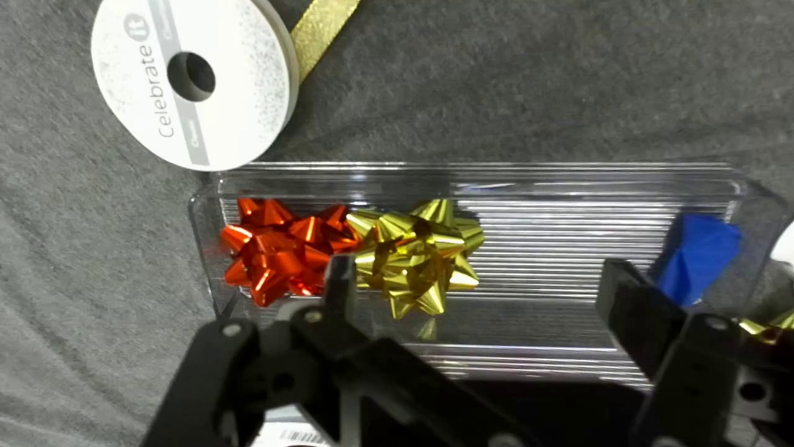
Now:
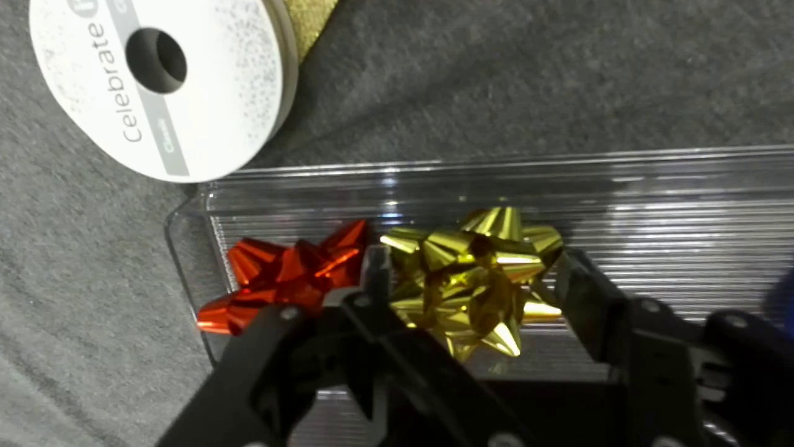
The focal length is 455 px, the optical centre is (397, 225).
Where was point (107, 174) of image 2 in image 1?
[133, 160]
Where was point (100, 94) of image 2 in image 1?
[142, 98]
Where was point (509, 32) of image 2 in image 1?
[458, 71]
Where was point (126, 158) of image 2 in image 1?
[158, 149]
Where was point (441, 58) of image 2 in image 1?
[408, 86]
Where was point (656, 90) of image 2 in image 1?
[562, 119]
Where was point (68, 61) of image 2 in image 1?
[120, 73]
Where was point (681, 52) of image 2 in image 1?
[578, 93]
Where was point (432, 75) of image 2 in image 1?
[401, 98]
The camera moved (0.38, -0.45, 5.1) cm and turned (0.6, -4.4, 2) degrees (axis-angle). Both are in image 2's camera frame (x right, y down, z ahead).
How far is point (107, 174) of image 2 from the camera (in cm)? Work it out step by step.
In image 1: (133, 160)
Lens distortion: small
Corrected for the turn = (133, 160) rotated by (-0.6, 4.4, -2) degrees = (176, 176)
Shift in x = 176 − 107 = 69 px
Pixels from centre = 176 − 397 = -221 px
Depth = (focal length × move right − pixels from centre × move ahead) ÷ shift = (455 × 0.38 − (-221) × 5.1) ÷ 69 = (172.9 − (-1127.1)) ÷ 69 = 1300 ÷ 69 = 18.8 cm
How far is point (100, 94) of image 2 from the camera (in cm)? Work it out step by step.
In image 1: (142, 98)
Lens distortion: small
Corrected for the turn = (142, 98) rotated by (-0.6, 4.4, -2) degrees = (183, 116)
Shift in x = 183 − 100 = 83 px
Pixels from centre = 183 − 397 = -214 px
Depth = (focal length × move right − pixels from centre × move ahead) ÷ shift = (455 × 0.38 − (-214) × 5.1) ÷ 83 = (172.9 − (-1091.4)) ÷ 83 = 1264.3 ÷ 83 = 15.2 cm
